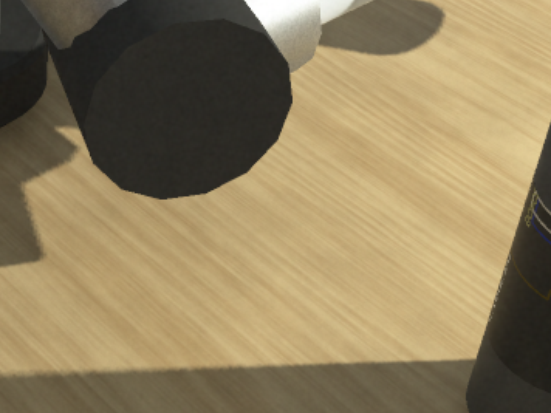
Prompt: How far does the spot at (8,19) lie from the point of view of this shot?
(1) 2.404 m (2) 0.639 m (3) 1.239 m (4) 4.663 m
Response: 2

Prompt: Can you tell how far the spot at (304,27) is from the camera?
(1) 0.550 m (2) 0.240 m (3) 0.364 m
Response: 1

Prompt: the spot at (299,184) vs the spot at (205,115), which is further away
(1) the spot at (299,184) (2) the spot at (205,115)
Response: 1

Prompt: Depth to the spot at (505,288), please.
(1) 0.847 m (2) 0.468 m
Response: 2

